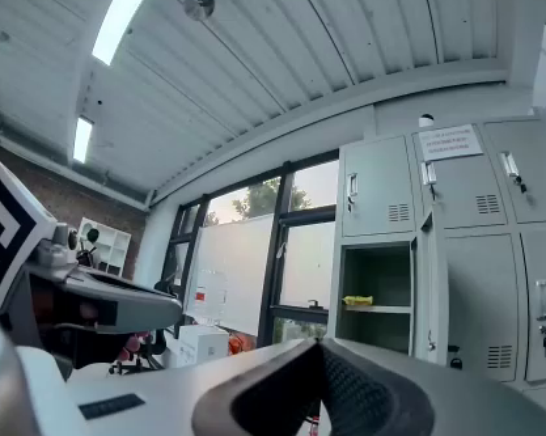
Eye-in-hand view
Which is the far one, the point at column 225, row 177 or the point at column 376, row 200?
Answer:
point at column 225, row 177
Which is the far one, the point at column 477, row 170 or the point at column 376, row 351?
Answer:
point at column 477, row 170
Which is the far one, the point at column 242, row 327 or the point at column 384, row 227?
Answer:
point at column 242, row 327
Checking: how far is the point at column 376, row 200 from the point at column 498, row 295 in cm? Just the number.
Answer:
49.2
